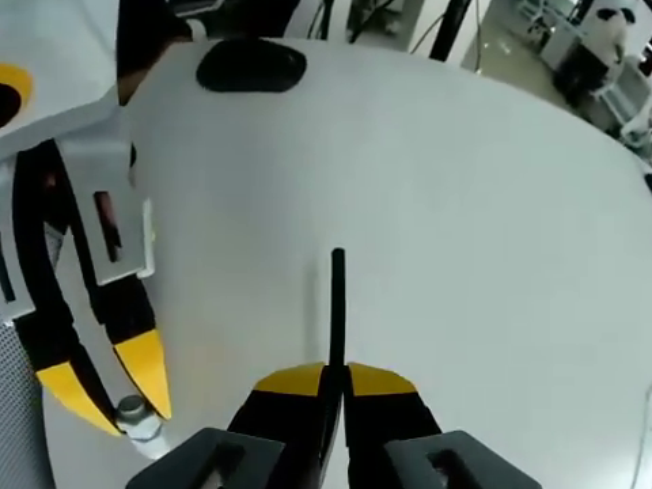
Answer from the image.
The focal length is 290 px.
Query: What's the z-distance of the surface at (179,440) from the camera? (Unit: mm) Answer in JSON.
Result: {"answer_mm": 111}
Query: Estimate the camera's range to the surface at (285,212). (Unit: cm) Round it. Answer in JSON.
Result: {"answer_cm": 17}
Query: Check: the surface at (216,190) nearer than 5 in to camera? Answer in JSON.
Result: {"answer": false}
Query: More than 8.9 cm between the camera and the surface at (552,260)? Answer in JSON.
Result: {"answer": true}
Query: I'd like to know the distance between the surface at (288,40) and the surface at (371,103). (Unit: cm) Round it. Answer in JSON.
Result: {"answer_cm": 14}
